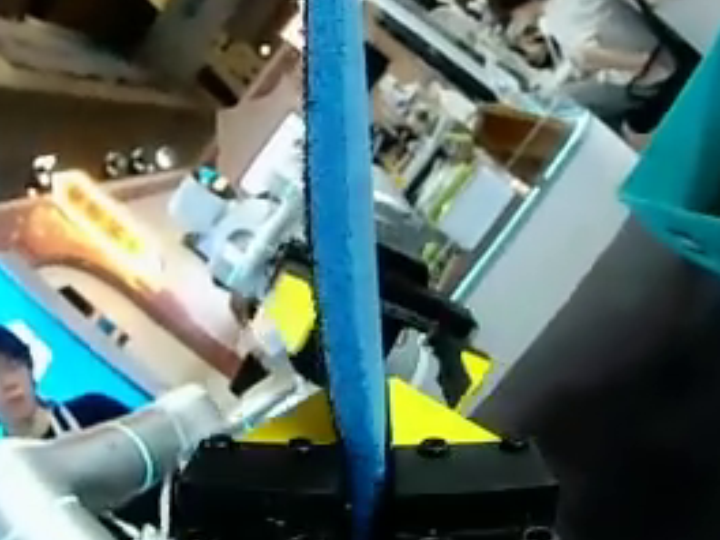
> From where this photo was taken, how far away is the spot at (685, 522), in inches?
17 inches
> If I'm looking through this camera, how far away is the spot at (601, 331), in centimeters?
79 centimeters
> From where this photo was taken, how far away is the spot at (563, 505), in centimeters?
62 centimeters
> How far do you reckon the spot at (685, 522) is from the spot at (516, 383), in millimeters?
502 millimeters
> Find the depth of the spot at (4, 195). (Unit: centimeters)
465 centimeters
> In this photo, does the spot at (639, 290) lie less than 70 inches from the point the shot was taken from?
Yep
